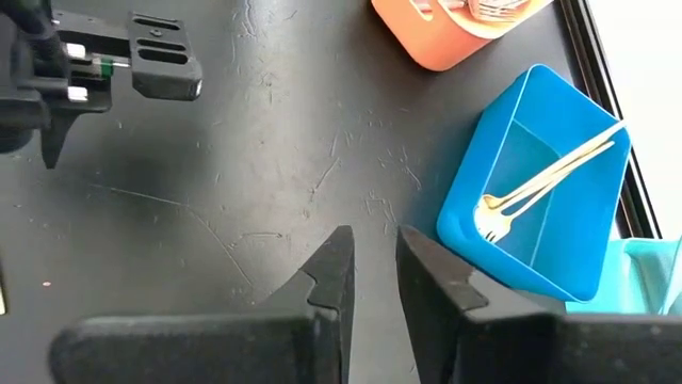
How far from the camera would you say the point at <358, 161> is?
315 mm
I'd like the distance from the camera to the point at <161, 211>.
259 mm
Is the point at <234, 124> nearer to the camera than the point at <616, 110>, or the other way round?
the point at <234, 124>
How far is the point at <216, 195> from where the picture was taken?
273 mm
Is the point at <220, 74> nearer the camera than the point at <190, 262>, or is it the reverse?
the point at <190, 262>
